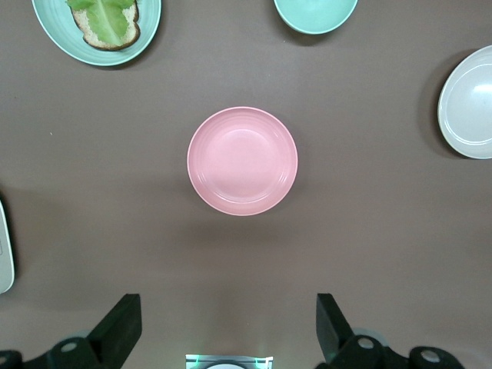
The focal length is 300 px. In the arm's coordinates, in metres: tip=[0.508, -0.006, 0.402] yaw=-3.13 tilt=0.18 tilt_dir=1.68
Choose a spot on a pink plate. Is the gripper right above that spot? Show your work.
Pink plate: at (241, 151)
Spot straight below the gripper: (238, 162)
Offset right in the picture ≈ 0.007 m
Offset up in the picture ≈ 0.020 m
Picture right, in the arm's axes = (cos(yaw), sin(yaw)) = (cos(-3.13), sin(-3.13)) = (-1.000, -0.012)
Picture up, in the arm's axes = (-sin(yaw), cos(yaw)) = (0.012, -1.000)
Move = offset right × picture right + offset up × picture up = 0.007 × (-1.000, -0.012) + 0.020 × (0.012, -1.000) = (-0.007, -0.020) m
New position = tip + move = (0.508, -0.006) + (-0.007, -0.020) = (0.501, -0.026) m
Distance to move = √((-0.007)² + (-0.020)²) = 0.021 m
Lined up (within 0.02 m)? 0.021 ≥ 0.02, so no
